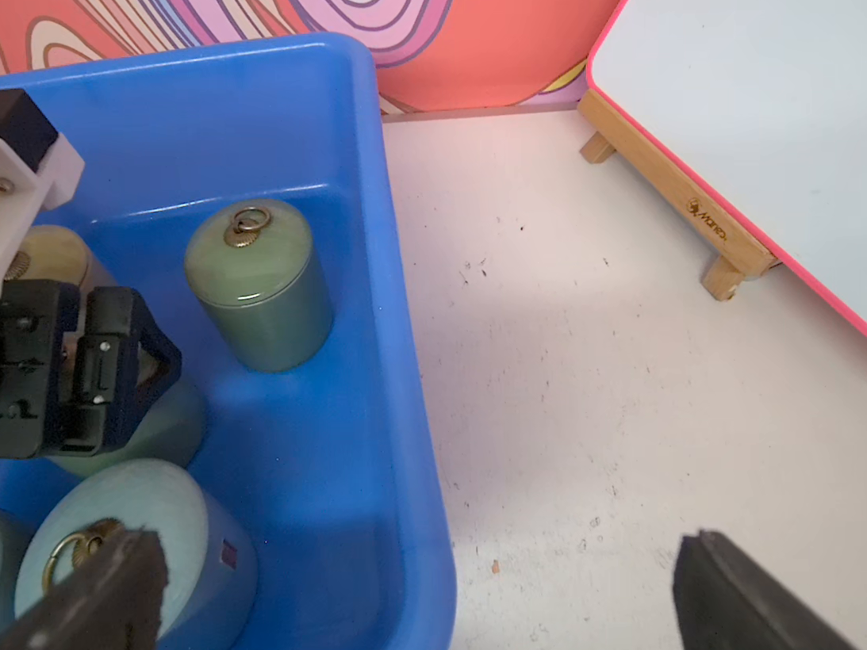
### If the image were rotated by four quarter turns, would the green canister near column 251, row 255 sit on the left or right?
Left.

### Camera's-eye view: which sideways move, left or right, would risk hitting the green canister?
Left.

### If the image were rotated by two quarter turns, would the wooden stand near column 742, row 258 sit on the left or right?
Left.

